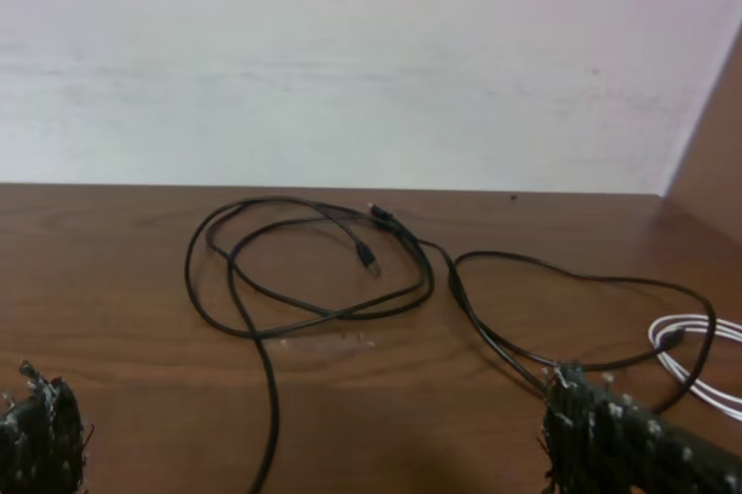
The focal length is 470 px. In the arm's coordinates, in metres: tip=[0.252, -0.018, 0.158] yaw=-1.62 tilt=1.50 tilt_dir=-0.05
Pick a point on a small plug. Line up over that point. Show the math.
Small plug: pixel (368, 257)
Where the gripper would land: below the image
Offset right in the image ≈ 0.065 m
Offset up in the image ≈ 0.341 m
Image right, in the arm's axes = (cos(yaw), sin(yaw)) = (cos(-1.62), sin(-1.62)) = (-0.049, -0.999)
Image up, in the arm's axes = (-sin(yaw), cos(yaw)) = (0.999, -0.049)
Move = offset right · image right + offset up · image up = 0.065 · (-0.049, -0.999) + 0.341 · (0.999, -0.049) = (0.337, -0.082) m
New position = tip + move = (0.252, -0.018) + (0.337, -0.082) = (0.589, -0.100) m
Length of the move = √(0.337² + (-0.082)²) = 0.347 m
Lined up already (within 0.02 m)? 0.347 ≥ 0.02, so no
